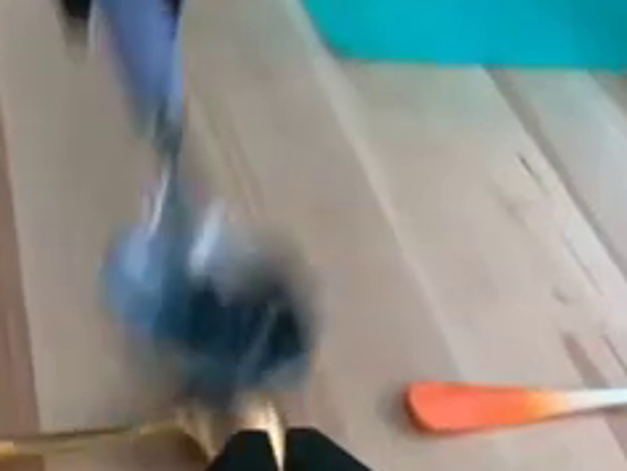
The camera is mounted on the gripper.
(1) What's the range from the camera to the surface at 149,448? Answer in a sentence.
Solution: Looking through the camera, the surface at 149,448 is about 22.7 centimetres away.
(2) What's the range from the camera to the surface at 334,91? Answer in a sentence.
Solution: Looking through the camera, the surface at 334,91 is about 37.4 centimetres away.
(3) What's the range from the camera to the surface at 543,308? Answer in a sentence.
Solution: Looking through the camera, the surface at 543,308 is about 31.6 centimetres away.
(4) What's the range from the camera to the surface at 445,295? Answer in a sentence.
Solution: Looking through the camera, the surface at 445,295 is about 30.6 centimetres away.
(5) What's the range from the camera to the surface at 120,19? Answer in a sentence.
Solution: Looking through the camera, the surface at 120,19 is about 19.5 centimetres away.
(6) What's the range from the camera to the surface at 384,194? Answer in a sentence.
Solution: Looking through the camera, the surface at 384,194 is about 33.5 centimetres away.
